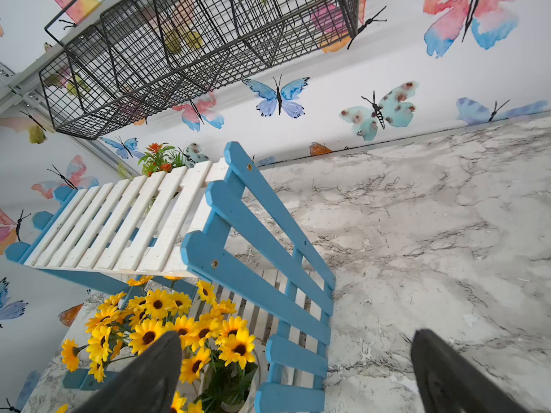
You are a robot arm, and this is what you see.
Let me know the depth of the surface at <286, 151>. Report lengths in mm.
639
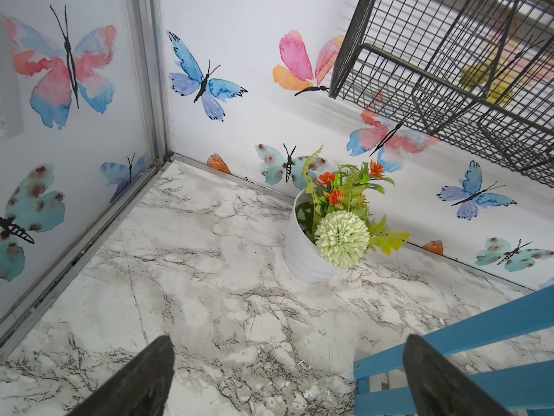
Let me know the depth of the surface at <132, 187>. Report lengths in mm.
461
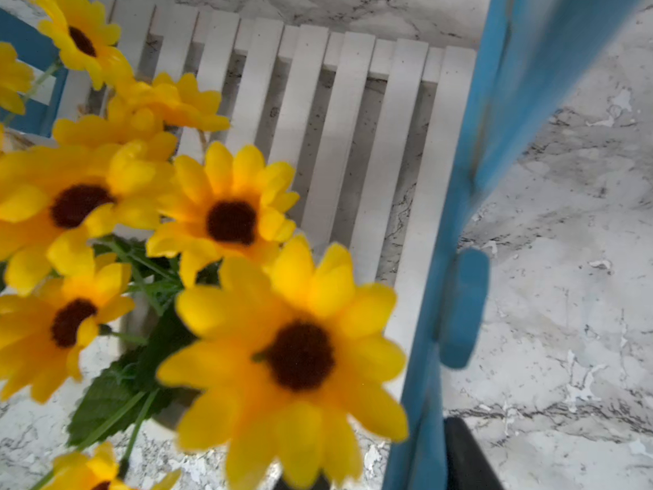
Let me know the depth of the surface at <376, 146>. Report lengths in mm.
225
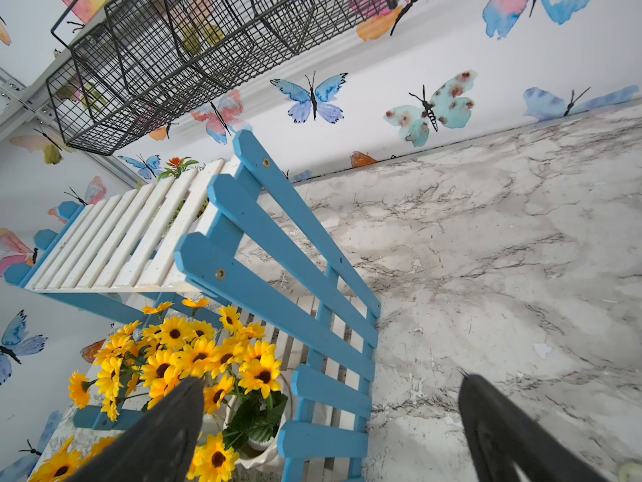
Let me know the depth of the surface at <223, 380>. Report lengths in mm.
252
